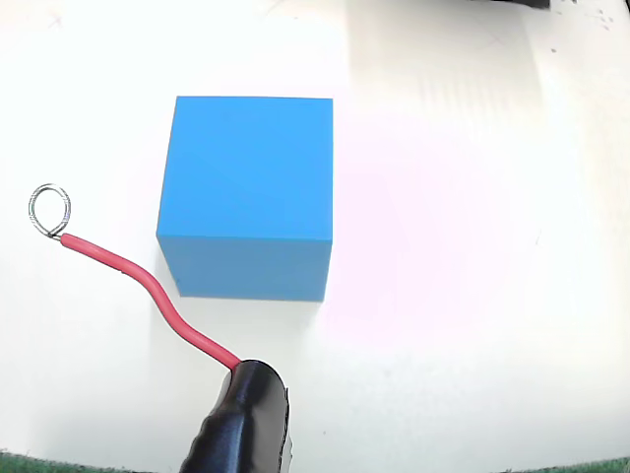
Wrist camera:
front-most of the blue cube at x=246, y=192, the spot at pixel x=525, y=330: The blue cube at x=246, y=192
estimated depth of the spot at pixel x=83, y=55: 296 mm
depth at the spot at pixel x=451, y=39: 318 mm
the spot at pixel x=435, y=38 distance from lens: 317 mm
farther object (the spot at pixel x=259, y=48 | the spot at pixel x=473, y=279): The spot at pixel x=259, y=48
the spot at pixel x=593, y=403 distance to camera: 242 mm
measured distance the spot at pixel x=593, y=403 to the spot at pixel x=435, y=38: 187 mm
d(the blue cube at x=246, y=192, the spot at pixel x=259, y=48): 123 mm
